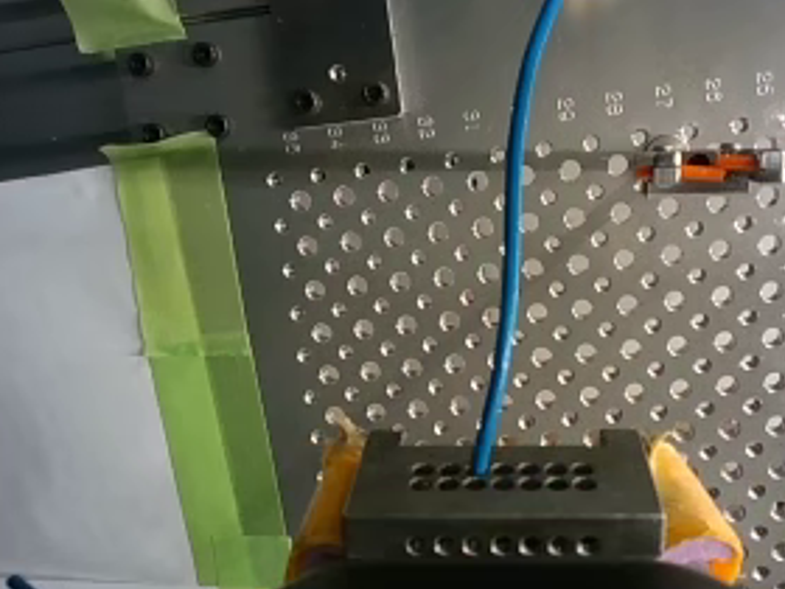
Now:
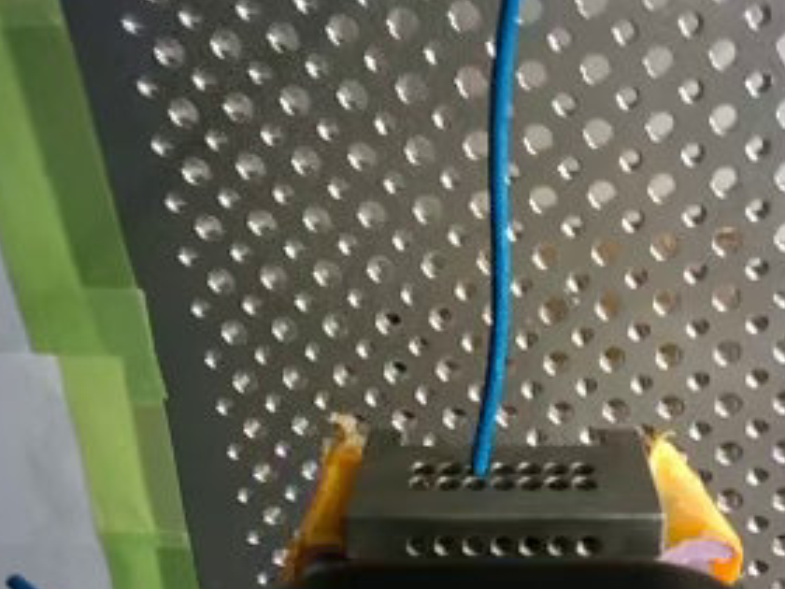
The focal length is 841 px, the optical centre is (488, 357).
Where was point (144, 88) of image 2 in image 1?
[308, 398]
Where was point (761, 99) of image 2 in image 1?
[755, 417]
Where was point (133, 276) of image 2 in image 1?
[285, 529]
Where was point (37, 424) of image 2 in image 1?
out of view
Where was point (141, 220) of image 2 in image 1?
[296, 489]
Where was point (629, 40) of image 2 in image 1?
[660, 377]
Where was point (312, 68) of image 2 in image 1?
[433, 388]
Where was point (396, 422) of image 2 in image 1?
out of view
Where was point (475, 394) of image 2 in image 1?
out of view
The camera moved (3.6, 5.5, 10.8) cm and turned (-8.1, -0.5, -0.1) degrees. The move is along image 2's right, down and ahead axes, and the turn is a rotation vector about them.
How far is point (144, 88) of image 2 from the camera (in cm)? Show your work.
Same point in image 1: (308, 398)
Lens distortion: small
Without the rotation = (308, 398) rotated by (8.1, 0.5, 0.1) degrees = (315, 279)
Shift in y = 279 - 88 = 191 px
Pixels from centre = 279 - 357 = -78 px
Depth = (focal length * move down - pixels from centre * move ahead) / shift = (841 * 5.5 - (-78) * 10.8) / 191 = (4625.5 - (-842.4)) / 191 = 5467.9 / 191 = 28.6 cm
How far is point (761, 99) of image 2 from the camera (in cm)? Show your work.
Same point in image 1: (755, 417)
Lens distortion: small
Without the rotation = (755, 417) rotated by (8.1, 0.5, 0.1) degrees = (763, 298)
Shift in y = 298 - 99 = 199 px
Pixels from centre = 298 - 357 = -59 px
Depth = (focal length * move down - pixels from centre * move ahead) / shift = (841 * 5.5 - (-59) * 10.8) / 199 = (4625.5 - (-637.2)) / 199 = 5262.7 / 199 = 26.4 cm
